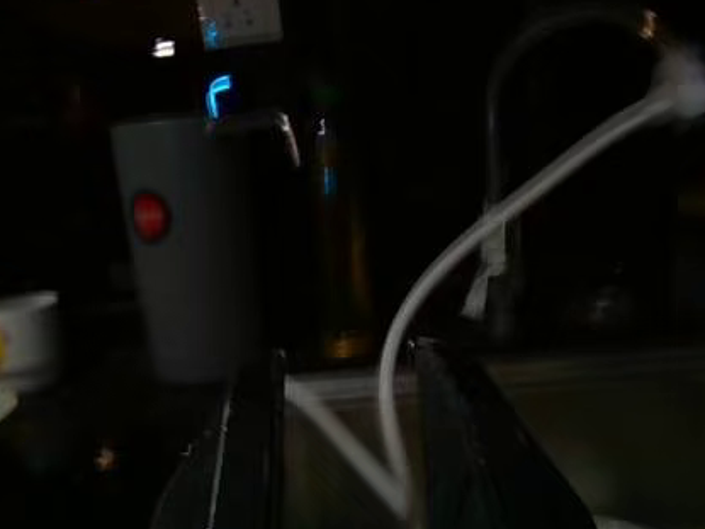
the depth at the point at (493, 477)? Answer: Its depth is about 7.6 centimetres.
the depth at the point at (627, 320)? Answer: Its depth is about 70.4 centimetres.
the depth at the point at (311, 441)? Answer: Its depth is about 62.0 centimetres.
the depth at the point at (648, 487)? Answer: Its depth is about 65.7 centimetres.
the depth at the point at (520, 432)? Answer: Its depth is about 8.3 centimetres.
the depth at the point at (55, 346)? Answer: Its depth is about 65.6 centimetres.
